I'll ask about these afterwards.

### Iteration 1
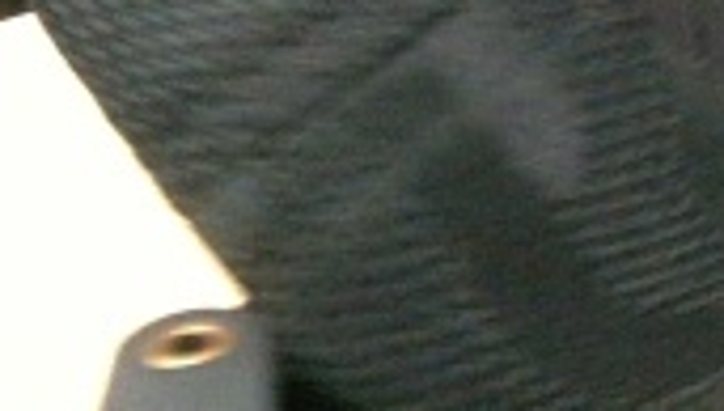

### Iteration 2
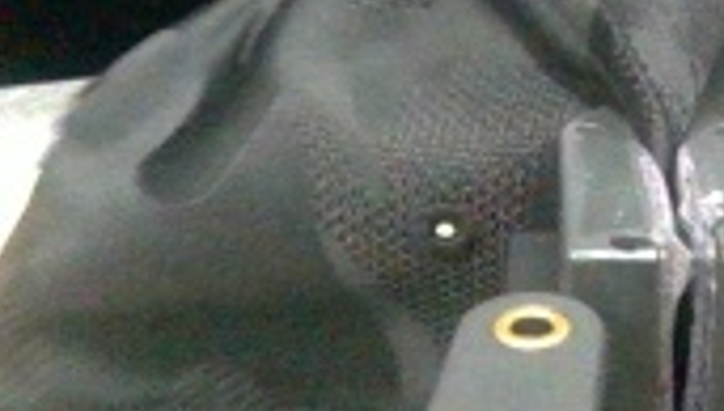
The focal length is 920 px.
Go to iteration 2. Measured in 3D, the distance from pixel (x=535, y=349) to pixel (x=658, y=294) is 16 mm.
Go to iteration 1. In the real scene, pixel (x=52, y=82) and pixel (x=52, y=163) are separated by 95 mm, point to point.
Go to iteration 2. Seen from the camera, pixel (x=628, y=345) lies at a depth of 81 mm.
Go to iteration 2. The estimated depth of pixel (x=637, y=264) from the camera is 79 mm.
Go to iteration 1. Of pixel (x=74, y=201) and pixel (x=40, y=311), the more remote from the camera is pixel (x=74, y=201).
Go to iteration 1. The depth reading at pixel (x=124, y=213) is 452 mm.
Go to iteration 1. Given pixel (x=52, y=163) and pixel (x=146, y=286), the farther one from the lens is pixel (x=52, y=163).
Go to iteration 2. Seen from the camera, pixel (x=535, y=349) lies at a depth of 70 mm.
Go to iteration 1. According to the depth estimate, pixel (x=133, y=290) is 406 mm from the camera.
